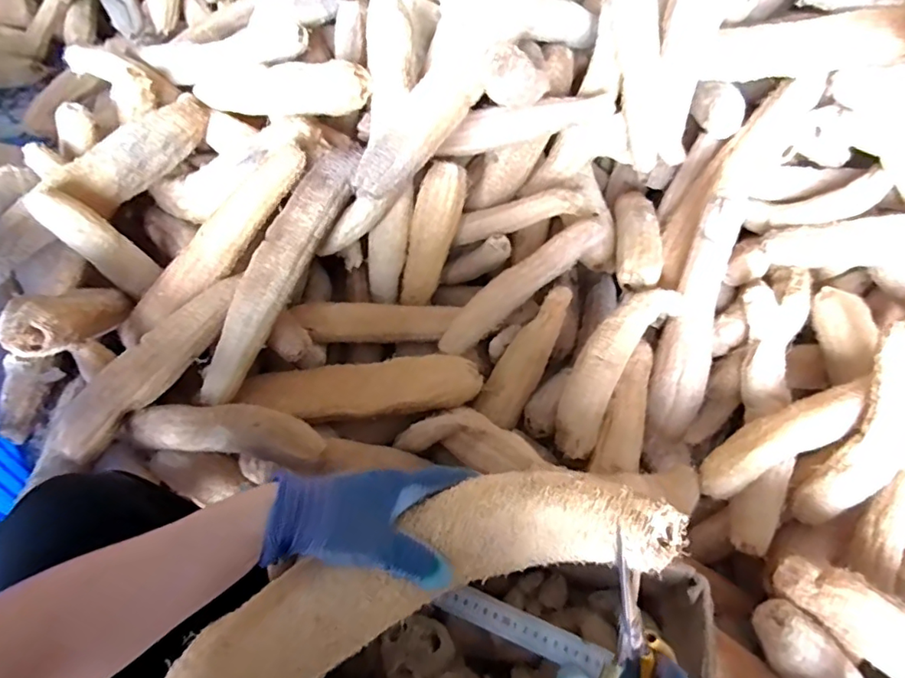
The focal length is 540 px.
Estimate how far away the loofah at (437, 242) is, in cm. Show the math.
Endpoints: (450, 162), (414, 305)
Actual size ~ 24.8 cm
Apparent size = sqrt((450 - 414)**2 + (305 - 162)**2) = 147 px
Depth = focal length * actual size / apparent size = 540 * 24.8 / 147 = 91.1 cm
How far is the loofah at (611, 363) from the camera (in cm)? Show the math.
Endpoints: (659, 288), (558, 448)
Actual size ~ 27.4 cm
Apparent size = sqrt((659 - 558)**2 + (448 - 288)**2) = 189 px
Depth = focal length * actual size / apparent size = 540 * 27.4 / 189 = 78.3 cm
